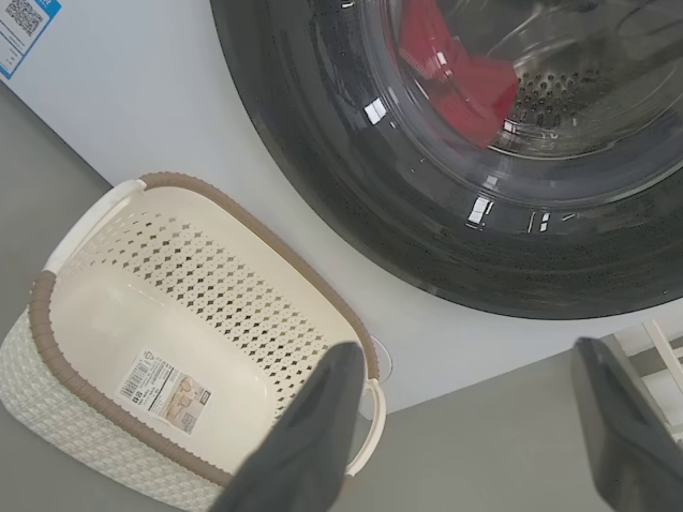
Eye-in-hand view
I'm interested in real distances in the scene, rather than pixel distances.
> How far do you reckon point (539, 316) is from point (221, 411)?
0.350 metres
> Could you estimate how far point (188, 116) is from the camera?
0.516 metres
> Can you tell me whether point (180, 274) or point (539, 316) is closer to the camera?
point (539, 316)
